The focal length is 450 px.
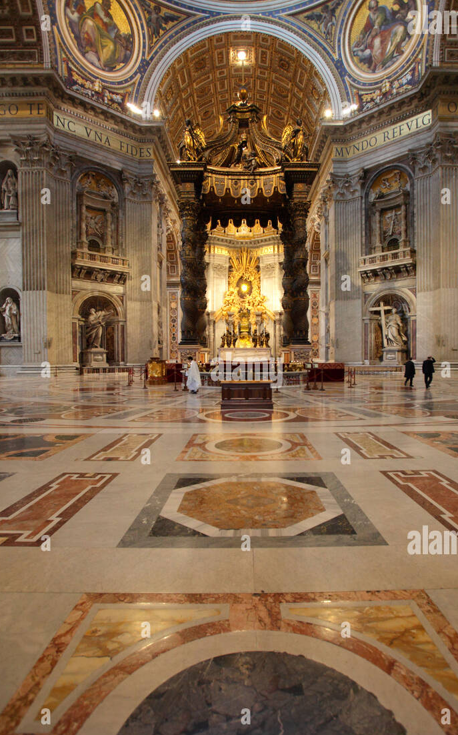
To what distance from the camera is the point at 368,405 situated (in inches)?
305

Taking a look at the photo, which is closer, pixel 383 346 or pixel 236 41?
pixel 383 346

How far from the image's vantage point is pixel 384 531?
2083mm

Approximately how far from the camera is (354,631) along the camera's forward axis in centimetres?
129

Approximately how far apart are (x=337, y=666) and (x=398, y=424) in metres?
4.72

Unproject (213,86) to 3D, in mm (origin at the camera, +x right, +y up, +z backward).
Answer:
(-837, 15536, -26397)

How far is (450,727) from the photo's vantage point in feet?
3.04

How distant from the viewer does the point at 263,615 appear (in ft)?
4.60

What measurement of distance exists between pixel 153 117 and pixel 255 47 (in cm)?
698

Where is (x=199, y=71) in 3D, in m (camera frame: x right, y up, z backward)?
(-1.48, 15.34, -24.81)

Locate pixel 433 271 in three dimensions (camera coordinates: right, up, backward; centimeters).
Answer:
(804, 374, -1767)

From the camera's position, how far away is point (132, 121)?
20.9 m

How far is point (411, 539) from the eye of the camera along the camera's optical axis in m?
1.98

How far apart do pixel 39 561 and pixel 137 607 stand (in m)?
0.61

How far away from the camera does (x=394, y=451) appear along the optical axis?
3.90 m

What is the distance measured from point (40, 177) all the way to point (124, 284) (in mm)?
5197

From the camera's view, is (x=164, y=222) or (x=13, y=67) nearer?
(x=13, y=67)

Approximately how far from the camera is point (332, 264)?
21443 mm

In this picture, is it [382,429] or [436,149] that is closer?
[382,429]

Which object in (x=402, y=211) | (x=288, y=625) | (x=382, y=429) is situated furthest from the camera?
(x=402, y=211)

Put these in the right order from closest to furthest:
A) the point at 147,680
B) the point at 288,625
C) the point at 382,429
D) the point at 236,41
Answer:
the point at 147,680
the point at 288,625
the point at 382,429
the point at 236,41

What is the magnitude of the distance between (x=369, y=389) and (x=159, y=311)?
13.7 metres

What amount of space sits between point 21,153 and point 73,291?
17.2 ft
